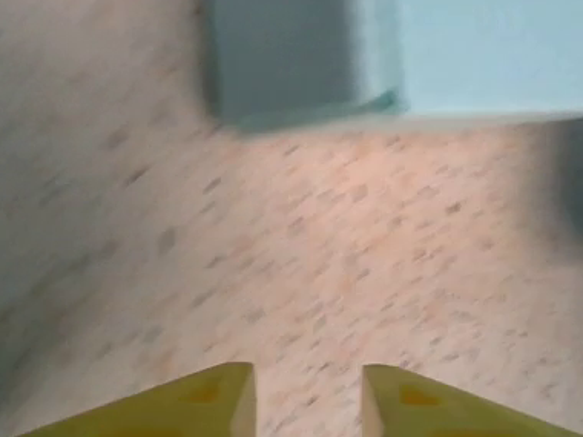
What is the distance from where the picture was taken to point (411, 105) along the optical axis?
9.9 cm

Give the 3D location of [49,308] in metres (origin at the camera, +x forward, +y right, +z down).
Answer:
(0.103, -0.041, 0.015)

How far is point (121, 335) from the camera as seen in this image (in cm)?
11.3

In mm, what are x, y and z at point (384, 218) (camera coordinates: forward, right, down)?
(165, 26, 0)

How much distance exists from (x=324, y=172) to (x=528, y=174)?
11.2 cm

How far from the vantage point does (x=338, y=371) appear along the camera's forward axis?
0.505 feet

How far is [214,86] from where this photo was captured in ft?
0.408

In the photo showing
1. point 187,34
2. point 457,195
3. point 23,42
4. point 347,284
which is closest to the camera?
point 23,42

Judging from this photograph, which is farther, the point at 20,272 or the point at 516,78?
the point at 516,78

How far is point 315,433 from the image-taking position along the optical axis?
14.9cm

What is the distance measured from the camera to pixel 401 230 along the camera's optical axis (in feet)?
0.558

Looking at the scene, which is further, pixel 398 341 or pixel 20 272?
pixel 398 341

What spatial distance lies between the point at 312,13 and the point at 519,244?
15.2 cm

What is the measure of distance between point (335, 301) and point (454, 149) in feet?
0.229

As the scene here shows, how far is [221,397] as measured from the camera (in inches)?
3.12

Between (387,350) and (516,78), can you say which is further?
(387,350)

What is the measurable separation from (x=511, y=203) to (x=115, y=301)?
6.08 inches

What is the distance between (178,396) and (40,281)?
0.038 meters

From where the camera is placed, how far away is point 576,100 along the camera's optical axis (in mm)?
143

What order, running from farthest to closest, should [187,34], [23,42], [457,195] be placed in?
[457,195] > [187,34] > [23,42]

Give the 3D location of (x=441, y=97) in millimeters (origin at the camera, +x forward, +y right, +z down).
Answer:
(104, 27, -21)

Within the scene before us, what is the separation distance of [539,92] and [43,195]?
0.104m

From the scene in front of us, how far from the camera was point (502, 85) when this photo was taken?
0.389 feet
